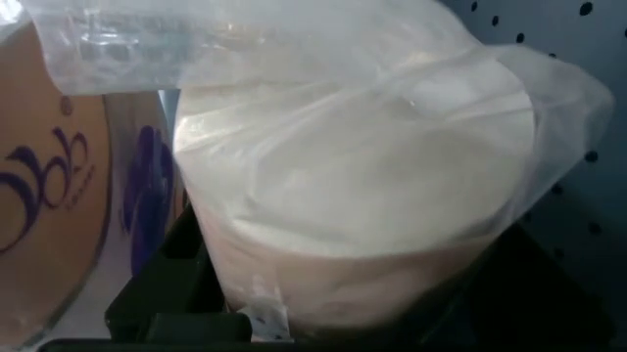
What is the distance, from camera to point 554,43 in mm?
204

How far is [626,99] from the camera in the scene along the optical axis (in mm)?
167

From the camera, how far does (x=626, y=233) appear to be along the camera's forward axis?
0.157 meters

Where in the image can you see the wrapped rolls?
(362, 167)

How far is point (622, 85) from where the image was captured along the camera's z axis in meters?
0.169

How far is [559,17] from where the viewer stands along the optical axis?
0.202 meters

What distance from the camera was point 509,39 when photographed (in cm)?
23.5

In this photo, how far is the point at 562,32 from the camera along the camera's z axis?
20.0 centimetres
